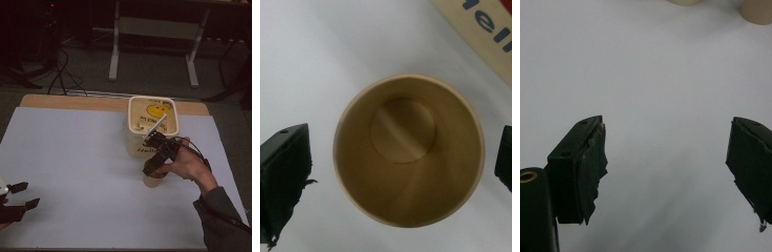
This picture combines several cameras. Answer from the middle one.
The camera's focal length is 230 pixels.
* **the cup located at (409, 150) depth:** 7.4 inches
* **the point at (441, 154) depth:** 6.3 inches
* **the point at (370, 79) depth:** 7.3 inches
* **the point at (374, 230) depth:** 7.9 inches
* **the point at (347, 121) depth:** 4.5 inches
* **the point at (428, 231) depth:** 7.8 inches
